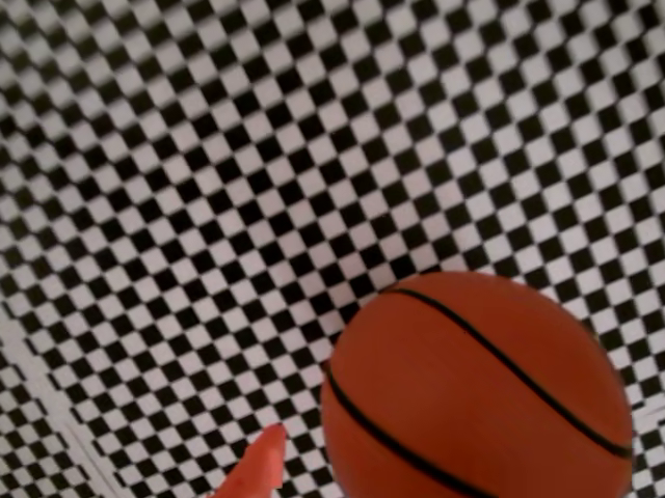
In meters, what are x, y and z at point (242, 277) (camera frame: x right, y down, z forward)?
(-0.027, 0.007, 0.109)

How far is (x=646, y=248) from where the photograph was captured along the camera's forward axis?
105 millimetres

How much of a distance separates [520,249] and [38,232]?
0.14 meters

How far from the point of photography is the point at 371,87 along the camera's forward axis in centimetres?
9.9

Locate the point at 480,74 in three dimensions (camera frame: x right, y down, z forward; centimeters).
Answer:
(4.0, -4.8, 9.7)

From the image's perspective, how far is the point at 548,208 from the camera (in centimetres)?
10.3

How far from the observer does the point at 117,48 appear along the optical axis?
99 millimetres

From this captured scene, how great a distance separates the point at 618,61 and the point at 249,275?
0.389ft

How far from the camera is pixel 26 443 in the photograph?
0.12 m

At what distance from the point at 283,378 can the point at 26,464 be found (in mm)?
98

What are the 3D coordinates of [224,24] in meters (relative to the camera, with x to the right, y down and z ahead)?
(-0.029, -0.062, 0.098)

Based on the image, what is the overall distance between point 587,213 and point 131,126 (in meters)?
0.13

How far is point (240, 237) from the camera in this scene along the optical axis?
107 millimetres

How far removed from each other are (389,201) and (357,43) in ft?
0.14

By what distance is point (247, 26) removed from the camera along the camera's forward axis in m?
0.10

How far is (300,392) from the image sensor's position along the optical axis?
116 mm

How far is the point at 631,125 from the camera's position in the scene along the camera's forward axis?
98mm

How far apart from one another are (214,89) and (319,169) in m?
0.04
